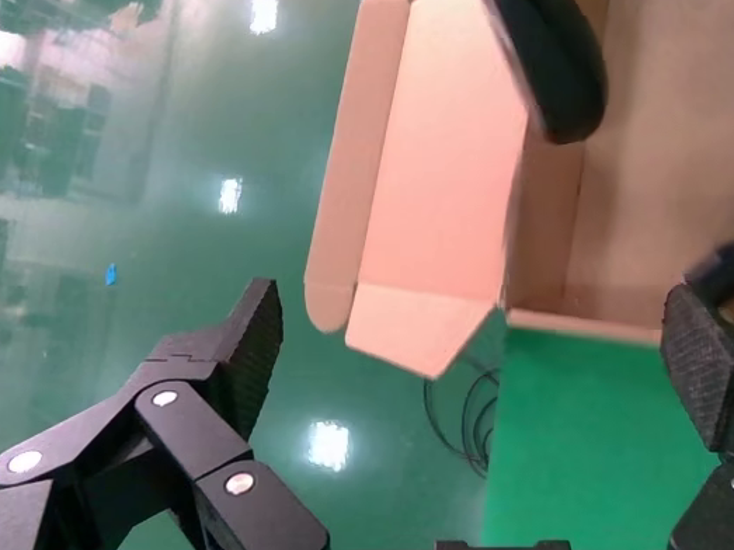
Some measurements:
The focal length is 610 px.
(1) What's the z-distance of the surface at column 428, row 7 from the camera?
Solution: Around 0.435 m.
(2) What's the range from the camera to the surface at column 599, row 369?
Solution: Close to 0.320 m.
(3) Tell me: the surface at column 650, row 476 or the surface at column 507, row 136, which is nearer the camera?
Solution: I'd say the surface at column 650, row 476.
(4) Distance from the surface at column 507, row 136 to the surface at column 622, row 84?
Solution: About 0.072 m.
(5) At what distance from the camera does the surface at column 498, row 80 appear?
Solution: 0.375 m.
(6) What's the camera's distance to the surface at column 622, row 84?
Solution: Maybe 0.336 m.
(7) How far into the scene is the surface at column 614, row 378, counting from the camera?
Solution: Roughly 0.313 m from the viewpoint.
